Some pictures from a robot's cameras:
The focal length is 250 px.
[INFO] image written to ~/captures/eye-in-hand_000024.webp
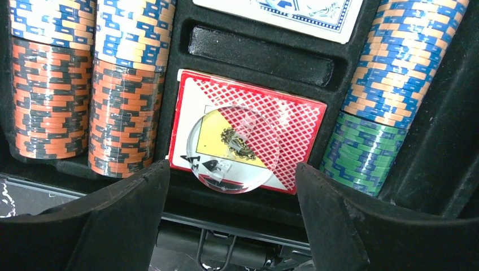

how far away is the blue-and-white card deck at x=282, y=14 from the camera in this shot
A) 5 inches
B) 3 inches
A)
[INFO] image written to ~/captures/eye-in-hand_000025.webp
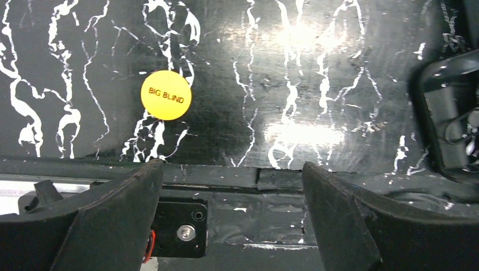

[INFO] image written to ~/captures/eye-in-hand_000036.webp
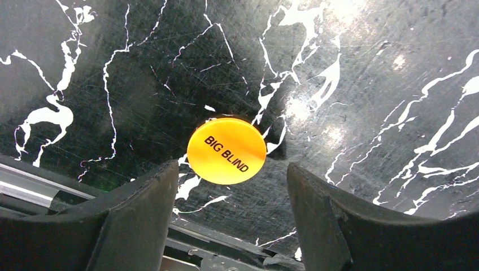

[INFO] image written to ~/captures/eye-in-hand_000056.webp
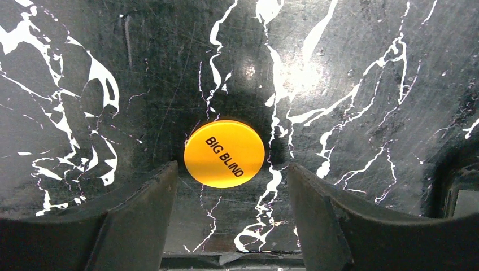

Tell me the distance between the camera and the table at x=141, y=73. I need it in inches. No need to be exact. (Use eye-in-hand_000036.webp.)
5 inches.
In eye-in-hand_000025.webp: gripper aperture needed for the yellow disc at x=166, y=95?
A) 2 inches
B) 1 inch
A)
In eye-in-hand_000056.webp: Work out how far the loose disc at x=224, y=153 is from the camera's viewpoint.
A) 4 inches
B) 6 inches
B)
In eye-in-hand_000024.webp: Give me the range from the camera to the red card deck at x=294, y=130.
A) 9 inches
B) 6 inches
B)
